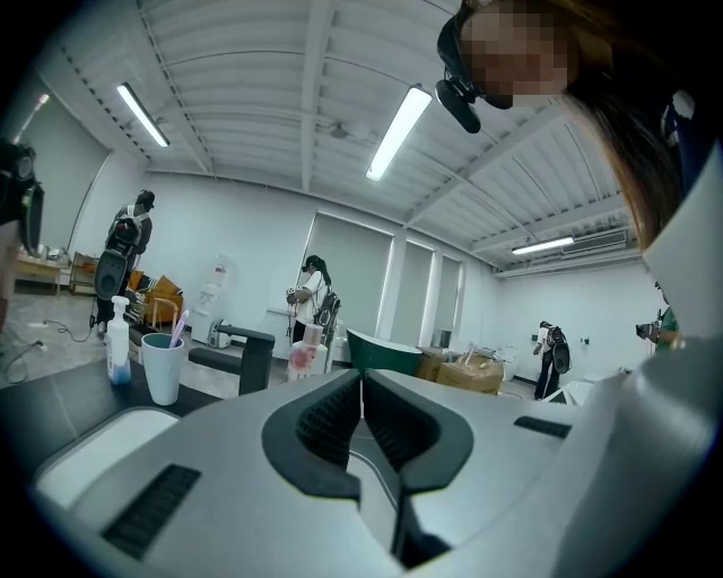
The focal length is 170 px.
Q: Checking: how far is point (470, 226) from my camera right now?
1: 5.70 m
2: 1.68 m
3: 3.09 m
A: 3
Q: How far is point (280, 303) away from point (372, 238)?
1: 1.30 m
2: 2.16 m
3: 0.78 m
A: 2
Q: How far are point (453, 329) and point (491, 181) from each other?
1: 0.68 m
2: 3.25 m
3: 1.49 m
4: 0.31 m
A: 2
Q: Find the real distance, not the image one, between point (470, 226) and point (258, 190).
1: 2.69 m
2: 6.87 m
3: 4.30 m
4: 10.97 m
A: 3
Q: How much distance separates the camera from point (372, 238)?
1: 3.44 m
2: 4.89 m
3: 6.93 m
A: 1
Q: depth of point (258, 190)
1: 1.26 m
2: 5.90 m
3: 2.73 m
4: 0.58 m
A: 3
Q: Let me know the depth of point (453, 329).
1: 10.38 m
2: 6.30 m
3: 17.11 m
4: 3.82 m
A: 4
